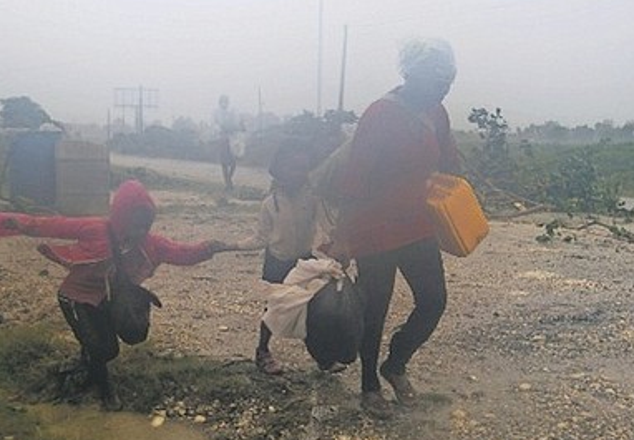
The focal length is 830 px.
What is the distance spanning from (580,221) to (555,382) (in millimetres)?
3371

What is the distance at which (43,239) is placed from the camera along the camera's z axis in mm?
2828

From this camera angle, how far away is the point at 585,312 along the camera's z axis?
16.8ft

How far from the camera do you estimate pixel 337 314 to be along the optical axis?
3.09 m

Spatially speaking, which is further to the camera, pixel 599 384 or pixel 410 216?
pixel 599 384

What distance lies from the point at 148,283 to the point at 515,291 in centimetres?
306

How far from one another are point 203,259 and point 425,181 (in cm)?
90

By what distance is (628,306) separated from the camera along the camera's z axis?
5.37 metres

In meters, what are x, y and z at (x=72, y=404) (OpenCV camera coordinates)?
(-0.89, 0.68, 3.14)

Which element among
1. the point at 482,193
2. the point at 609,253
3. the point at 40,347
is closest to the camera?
the point at 40,347

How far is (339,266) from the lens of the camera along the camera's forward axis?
3.14 meters

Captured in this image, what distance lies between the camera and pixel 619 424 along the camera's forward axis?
342cm

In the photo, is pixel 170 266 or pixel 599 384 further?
pixel 599 384

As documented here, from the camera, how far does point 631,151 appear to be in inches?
202

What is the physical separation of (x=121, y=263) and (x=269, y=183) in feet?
2.92

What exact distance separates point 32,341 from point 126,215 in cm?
64

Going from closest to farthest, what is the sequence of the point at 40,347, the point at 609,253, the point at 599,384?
the point at 40,347 → the point at 599,384 → the point at 609,253

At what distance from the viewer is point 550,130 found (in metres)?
4.08

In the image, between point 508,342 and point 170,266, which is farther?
point 508,342

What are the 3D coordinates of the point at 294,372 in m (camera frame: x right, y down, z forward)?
(-0.10, 0.68, 3.72)

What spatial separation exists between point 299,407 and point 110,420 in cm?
75

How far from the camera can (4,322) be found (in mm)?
3035

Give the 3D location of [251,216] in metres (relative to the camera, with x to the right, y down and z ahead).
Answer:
(-0.31, -0.02, 4.01)
